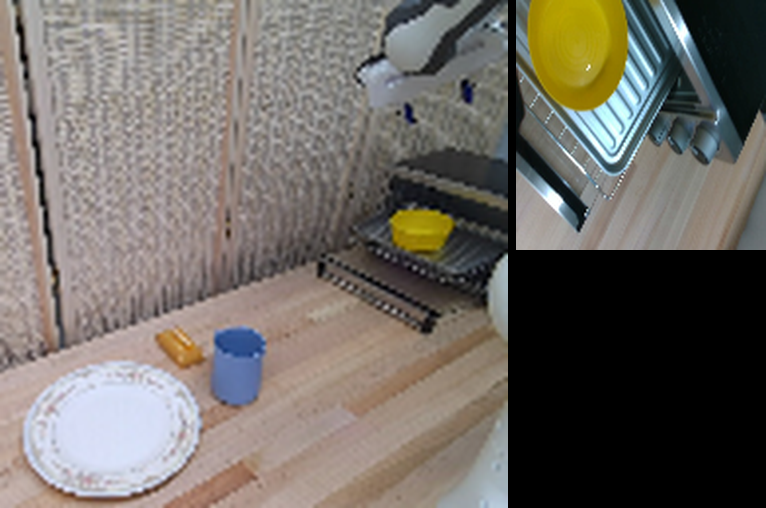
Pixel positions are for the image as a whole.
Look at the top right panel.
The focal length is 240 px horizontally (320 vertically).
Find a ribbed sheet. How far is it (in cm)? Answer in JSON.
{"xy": [644, 92], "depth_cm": 38.3}
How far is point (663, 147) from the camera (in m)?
0.519
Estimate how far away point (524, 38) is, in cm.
31.0
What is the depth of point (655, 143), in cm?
44.6
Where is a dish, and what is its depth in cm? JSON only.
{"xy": [577, 49], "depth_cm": 34.0}
